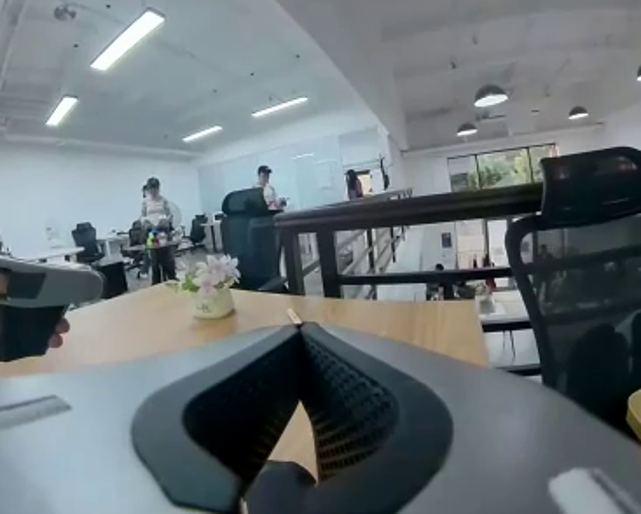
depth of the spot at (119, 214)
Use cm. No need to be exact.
470 cm
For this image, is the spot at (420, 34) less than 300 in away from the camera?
yep
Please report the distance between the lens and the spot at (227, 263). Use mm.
710 mm
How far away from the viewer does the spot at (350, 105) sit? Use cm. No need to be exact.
454 cm
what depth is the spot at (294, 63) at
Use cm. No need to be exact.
347 cm
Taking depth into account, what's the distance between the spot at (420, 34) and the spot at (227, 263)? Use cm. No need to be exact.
415 cm
